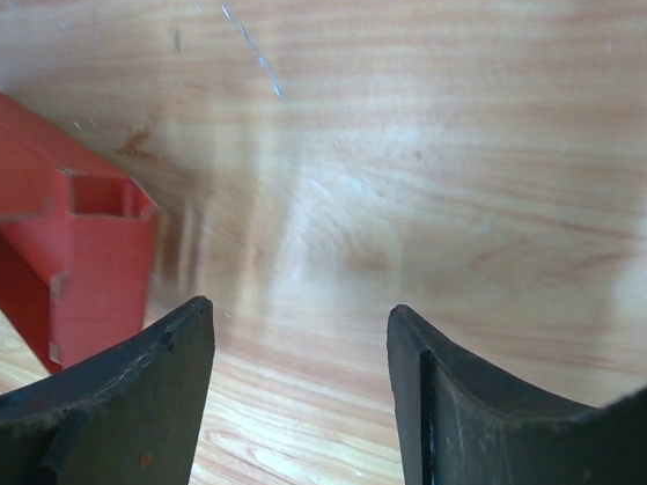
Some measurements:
<question>camera to the point at <221, 193> longer than camera to the point at <595, 391>?</question>
<answer>yes</answer>
<question>Find the distance between the point at <370, 71> and the camera. Reply in plain English.</question>
<answer>The range from the camera to the point at <370, 71> is 14.5 cm.</answer>
<question>Estimate depth: the point at <414, 305>. Reply in plain English.</question>
<answer>The range from the camera to the point at <414, 305> is 15.7 cm.</answer>
<question>Depth reading at the point at <537, 173>? Reply in plain English.</question>
<answer>The point at <537, 173> is at a depth of 13.0 cm.</answer>
<question>How much distance separates the camera from the point at <195, 4>? Reply in plain English.</question>
<answer>The point at <195, 4> lies at roughly 16.9 cm from the camera.</answer>
